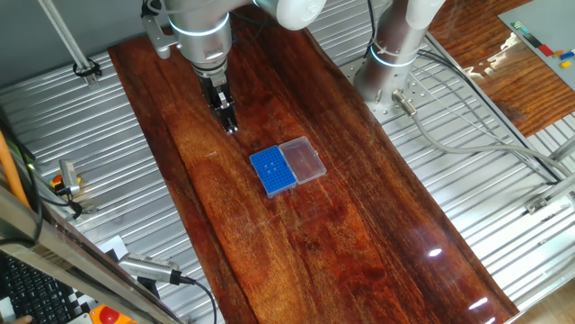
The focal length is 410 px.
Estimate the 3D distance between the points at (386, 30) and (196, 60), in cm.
50.2
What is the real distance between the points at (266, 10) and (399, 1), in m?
0.405
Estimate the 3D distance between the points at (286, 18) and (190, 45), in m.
0.182
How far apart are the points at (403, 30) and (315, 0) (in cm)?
41.5
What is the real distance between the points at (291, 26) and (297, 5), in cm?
3.9
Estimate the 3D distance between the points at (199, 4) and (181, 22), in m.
0.052
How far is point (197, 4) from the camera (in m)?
0.626
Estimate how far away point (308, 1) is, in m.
0.620
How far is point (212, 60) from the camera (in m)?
0.740
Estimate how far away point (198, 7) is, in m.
0.630
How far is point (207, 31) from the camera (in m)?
0.677
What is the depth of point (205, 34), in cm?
68.5
